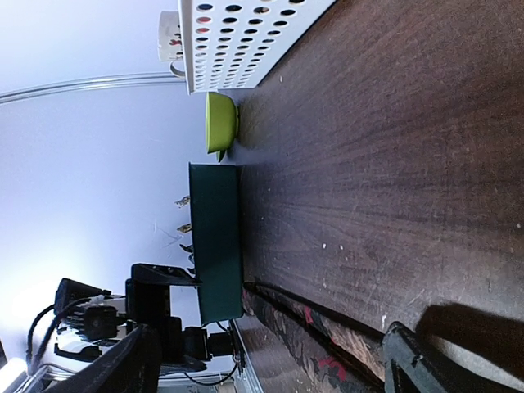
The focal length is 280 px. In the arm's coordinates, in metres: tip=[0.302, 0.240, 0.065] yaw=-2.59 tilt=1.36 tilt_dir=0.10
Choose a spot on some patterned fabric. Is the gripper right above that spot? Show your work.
Patterned fabric: at (337, 350)
Spot straight below the gripper: (390, 318)
Error right in the image ≈ -0.045 m
Error up in the image ≈ -0.038 m
Image right, in the arm's axes = (cos(yaw), sin(yaw)) = (cos(-2.59), sin(-2.59)) = (-0.852, -0.524)
Image up, in the arm's axes = (-sin(yaw), cos(yaw)) = (0.524, -0.852)
Move = error right × image right + error up × image up = -0.045 × (-0.852, -0.524) + (-0.038) × (0.524, -0.852) = (0.018, 0.056) m
Goal = tip + move = (0.302, 0.240) + (0.018, 0.056) = (0.320, 0.296) m
Length of the move = √(0.018² + 0.056²) = 0.059 m
Lined up (within 0.02 m)? 0.059 ≥ 0.02, so no
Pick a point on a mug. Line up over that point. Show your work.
Mug: at (169, 34)
Spot straight below the gripper: (390, 318)
Error right in the image ≈ -0.302 m
Error up in the image ≈ 0.321 m
Image right, in the arm's axes = (cos(yaw), sin(yaw)) = (cos(-2.59), sin(-2.59)) = (-0.852, -0.524)
Image up, in the arm's axes = (-sin(yaw), cos(yaw)) = (0.524, -0.852)
Move = error right × image right + error up × image up = -0.302 × (-0.852, -0.524) + 0.321 × (0.524, -0.852) = (0.426, -0.115) m
Goal = tip + move = (0.302, 0.240) + (0.426, -0.115) = (0.728, 0.125) m
Length of the move = √(0.426² + (-0.115)²) = 0.441 m
Lined up to begin with (within 0.02 m)? 0.441 ≥ 0.02, so no
